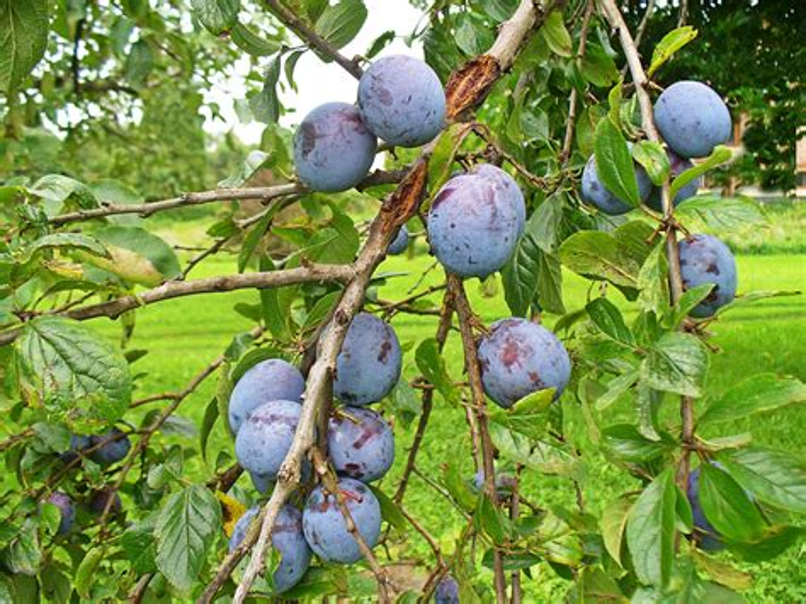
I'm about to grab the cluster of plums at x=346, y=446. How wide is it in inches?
2.7

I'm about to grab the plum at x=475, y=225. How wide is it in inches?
1.5

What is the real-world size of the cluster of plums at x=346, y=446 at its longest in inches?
4.7

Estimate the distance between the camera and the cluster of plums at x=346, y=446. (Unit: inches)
22.0

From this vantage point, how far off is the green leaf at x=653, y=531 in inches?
18.6

